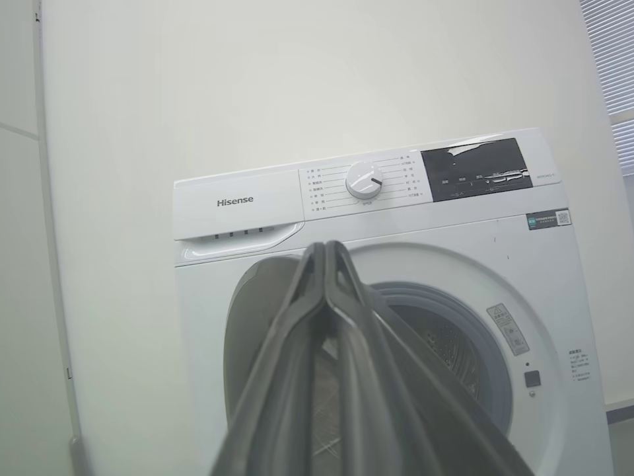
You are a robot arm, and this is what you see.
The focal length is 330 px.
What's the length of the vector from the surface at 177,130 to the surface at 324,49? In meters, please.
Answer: 0.568 meters
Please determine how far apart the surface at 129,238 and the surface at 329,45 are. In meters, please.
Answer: 0.932 meters
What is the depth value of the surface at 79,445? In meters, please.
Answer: 1.084 meters
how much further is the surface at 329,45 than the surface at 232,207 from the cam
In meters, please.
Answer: 0.573 meters
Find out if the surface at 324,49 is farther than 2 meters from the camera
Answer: No
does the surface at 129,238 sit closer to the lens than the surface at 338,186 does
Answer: No
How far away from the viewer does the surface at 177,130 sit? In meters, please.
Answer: 1.107 meters
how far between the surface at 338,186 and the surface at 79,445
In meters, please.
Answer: 1.256 meters
